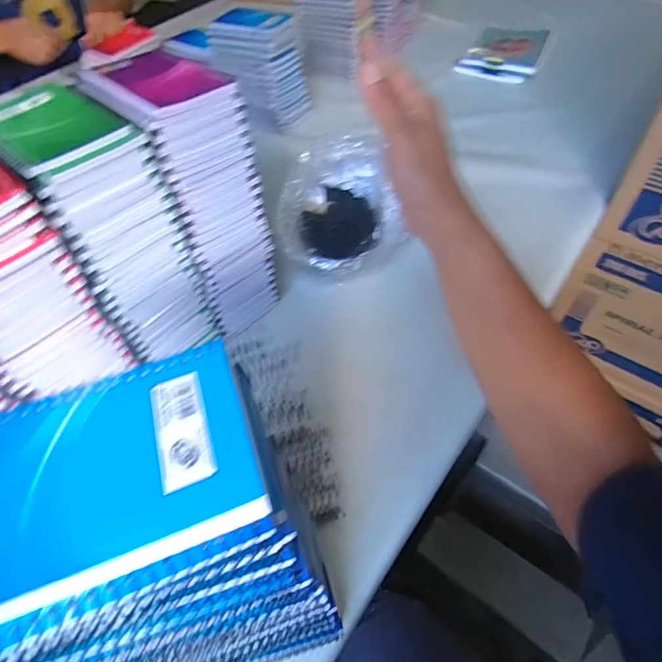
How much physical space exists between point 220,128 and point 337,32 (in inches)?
26.77

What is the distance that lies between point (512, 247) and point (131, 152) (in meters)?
0.480

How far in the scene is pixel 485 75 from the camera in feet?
3.056

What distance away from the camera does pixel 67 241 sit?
34.2 cm

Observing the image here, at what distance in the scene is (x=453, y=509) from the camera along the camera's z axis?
0.980 meters

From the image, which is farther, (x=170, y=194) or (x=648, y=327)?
(x=648, y=327)

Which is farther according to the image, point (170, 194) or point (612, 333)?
point (612, 333)

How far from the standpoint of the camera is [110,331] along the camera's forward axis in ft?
1.348

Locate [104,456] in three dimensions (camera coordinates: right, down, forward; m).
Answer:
(-0.088, 0.049, 0.172)

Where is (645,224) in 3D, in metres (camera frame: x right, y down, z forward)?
(0.452, -0.152, 0.635)

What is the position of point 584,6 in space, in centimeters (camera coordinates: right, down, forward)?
(61.5, -78.7, 107.1)

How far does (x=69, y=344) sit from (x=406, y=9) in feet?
3.546

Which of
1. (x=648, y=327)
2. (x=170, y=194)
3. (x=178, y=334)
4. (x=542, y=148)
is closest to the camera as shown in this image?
(x=170, y=194)

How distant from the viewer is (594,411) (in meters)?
0.283

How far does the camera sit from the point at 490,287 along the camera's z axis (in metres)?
0.297

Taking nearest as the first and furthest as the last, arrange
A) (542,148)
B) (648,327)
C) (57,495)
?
(57,495), (648,327), (542,148)

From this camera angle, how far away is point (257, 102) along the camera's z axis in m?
0.792

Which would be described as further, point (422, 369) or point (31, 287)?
point (422, 369)

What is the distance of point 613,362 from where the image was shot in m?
0.854

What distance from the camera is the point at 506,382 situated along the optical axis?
313mm

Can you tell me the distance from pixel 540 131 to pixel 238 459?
4.747 feet

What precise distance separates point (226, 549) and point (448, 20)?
5.225 ft
